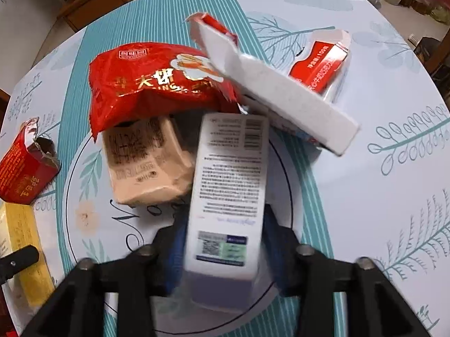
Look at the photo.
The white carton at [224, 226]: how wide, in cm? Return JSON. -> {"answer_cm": 3.5}
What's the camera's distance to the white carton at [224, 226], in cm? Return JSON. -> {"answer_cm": 9.5}
